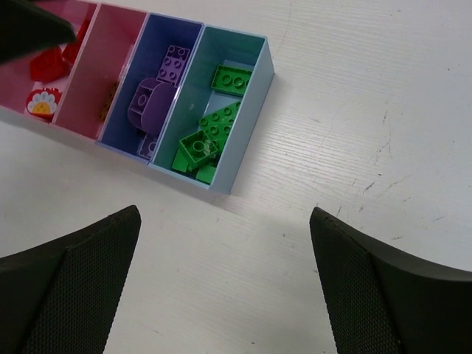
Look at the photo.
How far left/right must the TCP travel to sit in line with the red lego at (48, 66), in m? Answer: 0.276 meters to the left
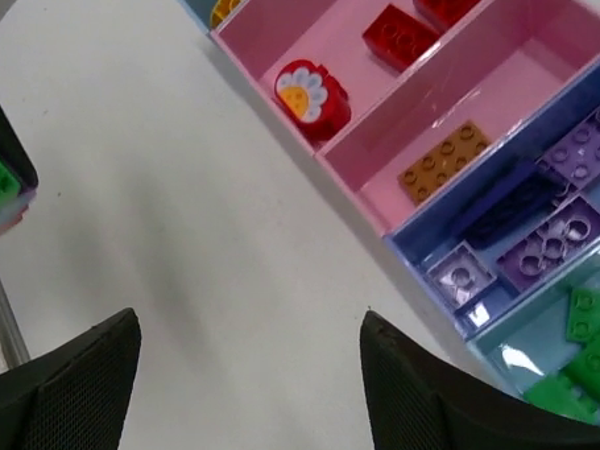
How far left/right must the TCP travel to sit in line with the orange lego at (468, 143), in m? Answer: 0.141 meters to the right
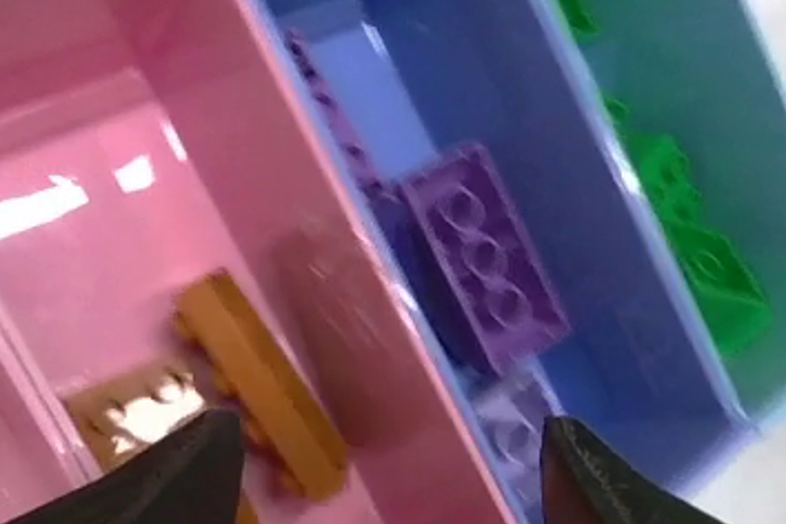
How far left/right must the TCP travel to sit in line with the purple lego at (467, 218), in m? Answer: 0.019 meters to the right
